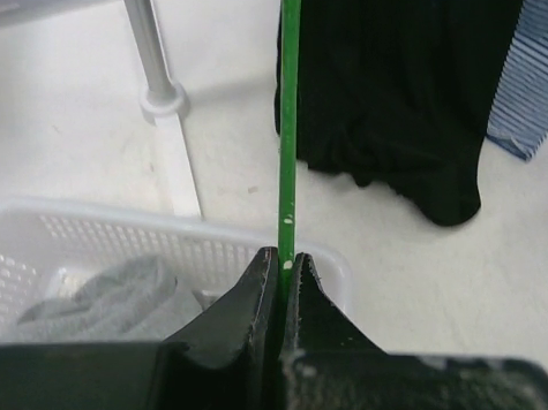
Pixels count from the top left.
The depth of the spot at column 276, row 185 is 54.2 cm.
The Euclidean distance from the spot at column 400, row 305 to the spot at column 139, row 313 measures 26.9 cm.
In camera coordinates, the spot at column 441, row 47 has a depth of 46.1 cm.
